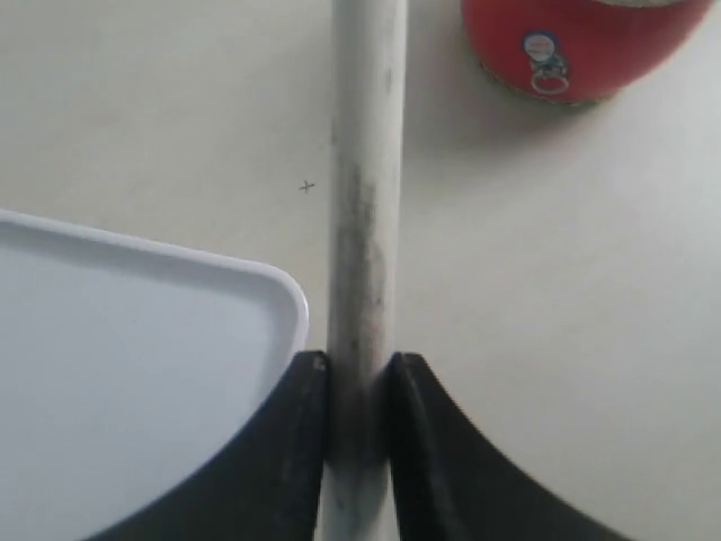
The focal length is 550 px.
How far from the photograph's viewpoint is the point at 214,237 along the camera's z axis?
0.32 meters

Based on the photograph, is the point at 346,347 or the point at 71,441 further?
the point at 71,441

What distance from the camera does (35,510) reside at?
27.1 centimetres

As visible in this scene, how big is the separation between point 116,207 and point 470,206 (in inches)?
8.10

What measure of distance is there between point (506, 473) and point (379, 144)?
0.196 ft

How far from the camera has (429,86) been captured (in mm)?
351

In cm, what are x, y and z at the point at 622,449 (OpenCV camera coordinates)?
(13.3, 10.3, 28.2)

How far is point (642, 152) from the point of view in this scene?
13.20 inches

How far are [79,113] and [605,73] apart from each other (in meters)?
0.31

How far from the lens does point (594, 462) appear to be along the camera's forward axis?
280 mm

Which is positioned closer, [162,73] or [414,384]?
[414,384]

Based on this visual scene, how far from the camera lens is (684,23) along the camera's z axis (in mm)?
273

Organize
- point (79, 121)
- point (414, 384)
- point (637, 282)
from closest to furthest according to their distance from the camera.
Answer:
point (414, 384) → point (637, 282) → point (79, 121)

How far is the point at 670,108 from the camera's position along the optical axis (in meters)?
0.34

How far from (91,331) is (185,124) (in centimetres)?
13.3

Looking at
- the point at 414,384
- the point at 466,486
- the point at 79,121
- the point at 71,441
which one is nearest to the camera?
the point at 466,486

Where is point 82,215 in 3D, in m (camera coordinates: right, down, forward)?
(-0.159, -0.017, 0.322)

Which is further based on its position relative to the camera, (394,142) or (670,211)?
(670,211)

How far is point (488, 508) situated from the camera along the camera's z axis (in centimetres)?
6.5

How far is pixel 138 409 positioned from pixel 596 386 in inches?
9.34

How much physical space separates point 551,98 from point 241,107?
186 mm

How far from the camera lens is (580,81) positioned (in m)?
0.30

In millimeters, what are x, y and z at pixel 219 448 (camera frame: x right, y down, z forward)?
(-70, 102, 280)
